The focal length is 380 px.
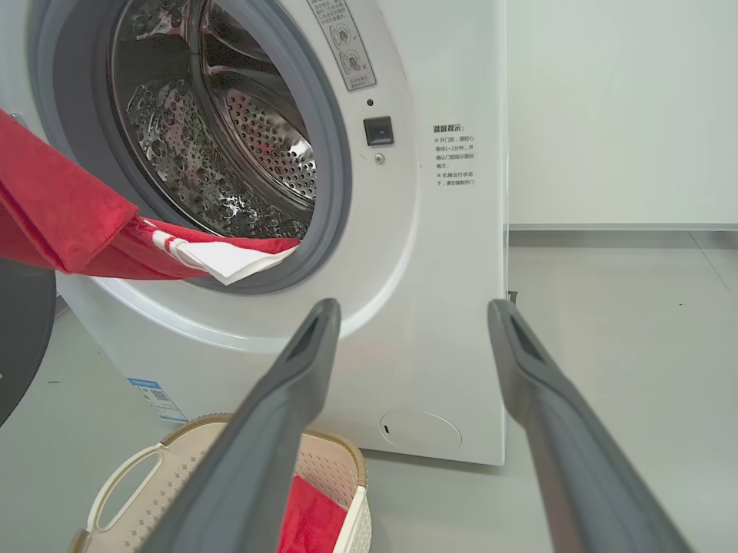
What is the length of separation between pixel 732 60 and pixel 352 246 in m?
0.756

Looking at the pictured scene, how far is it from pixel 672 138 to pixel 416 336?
70.4 cm

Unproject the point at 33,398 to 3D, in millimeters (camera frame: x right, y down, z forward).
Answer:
(-702, 255, 812)

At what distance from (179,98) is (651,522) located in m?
0.707

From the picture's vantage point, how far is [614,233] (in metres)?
0.911

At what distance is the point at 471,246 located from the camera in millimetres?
295

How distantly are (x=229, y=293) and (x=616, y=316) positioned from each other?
678 millimetres

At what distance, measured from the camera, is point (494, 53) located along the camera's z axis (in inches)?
8.54

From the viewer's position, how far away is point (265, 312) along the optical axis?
1.441ft

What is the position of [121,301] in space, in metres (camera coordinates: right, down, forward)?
(-0.302, 0.030, 0.478)

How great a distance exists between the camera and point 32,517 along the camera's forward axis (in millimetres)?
578

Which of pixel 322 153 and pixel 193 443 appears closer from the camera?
pixel 322 153

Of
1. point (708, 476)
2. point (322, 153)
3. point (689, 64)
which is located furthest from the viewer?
point (689, 64)

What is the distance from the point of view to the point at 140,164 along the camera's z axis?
458 millimetres

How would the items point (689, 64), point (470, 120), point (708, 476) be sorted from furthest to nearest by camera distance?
1. point (689, 64)
2. point (708, 476)
3. point (470, 120)

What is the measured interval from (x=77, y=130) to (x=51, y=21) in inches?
3.95

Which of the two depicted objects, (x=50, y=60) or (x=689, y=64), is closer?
(x=50, y=60)

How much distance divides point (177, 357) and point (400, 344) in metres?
0.317

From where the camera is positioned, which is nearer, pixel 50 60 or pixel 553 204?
pixel 50 60

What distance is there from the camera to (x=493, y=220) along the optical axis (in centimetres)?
27.8

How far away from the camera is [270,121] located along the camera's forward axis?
668 mm

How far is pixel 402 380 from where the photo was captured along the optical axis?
0.415 metres

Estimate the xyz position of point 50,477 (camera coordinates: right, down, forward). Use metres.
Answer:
(-0.526, 0.332, 0.635)
